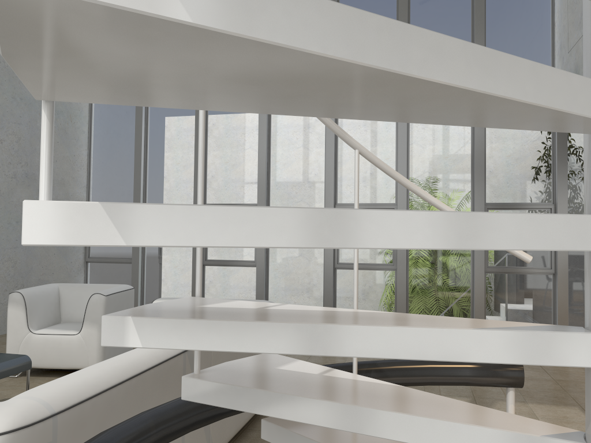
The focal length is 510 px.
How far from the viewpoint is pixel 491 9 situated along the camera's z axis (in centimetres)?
632

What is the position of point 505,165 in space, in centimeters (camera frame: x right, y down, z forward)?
(255, -68, 621)

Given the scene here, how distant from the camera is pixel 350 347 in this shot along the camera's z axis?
3.05ft

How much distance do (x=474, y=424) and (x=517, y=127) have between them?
1.87ft

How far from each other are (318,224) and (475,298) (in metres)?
5.86

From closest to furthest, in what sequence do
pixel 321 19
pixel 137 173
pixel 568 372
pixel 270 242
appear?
1. pixel 321 19
2. pixel 270 242
3. pixel 568 372
4. pixel 137 173

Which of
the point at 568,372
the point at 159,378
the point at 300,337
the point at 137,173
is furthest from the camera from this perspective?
the point at 137,173

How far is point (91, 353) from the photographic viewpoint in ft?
13.4

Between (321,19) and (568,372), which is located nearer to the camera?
(321,19)

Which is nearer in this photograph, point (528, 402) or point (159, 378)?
point (159, 378)

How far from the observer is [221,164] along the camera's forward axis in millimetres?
7055

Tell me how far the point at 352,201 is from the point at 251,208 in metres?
5.96

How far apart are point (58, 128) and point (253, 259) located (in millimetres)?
3157

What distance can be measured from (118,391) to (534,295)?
5.60 metres

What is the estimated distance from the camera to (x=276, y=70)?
565 millimetres

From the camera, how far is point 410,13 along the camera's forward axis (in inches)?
258

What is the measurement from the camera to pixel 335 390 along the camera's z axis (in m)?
1.20

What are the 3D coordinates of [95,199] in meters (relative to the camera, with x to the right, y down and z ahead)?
(-2.92, -0.32, 7.48)

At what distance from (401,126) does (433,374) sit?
16.0 ft

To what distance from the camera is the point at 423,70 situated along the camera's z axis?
589 mm

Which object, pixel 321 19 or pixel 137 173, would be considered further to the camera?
pixel 137 173

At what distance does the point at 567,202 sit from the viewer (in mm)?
5939

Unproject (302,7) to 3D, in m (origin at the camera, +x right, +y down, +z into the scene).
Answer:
(0.01, -0.21, 0.51)
